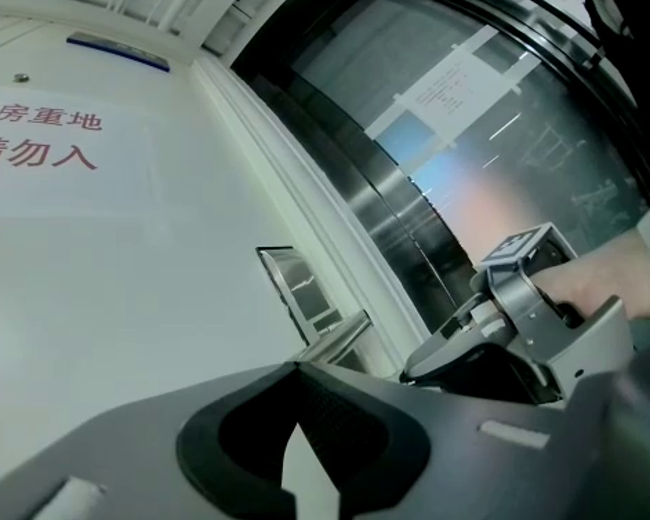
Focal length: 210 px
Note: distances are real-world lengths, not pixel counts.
- spatial distance the point at column 204, row 152 to the point at column 242, row 100: 34 cm.
- the point at column 242, row 100 range from camera: 46 cm.
- the point at column 376, row 193 observed depth: 67 cm.
- the point at column 407, row 138 camera depth: 64 cm.
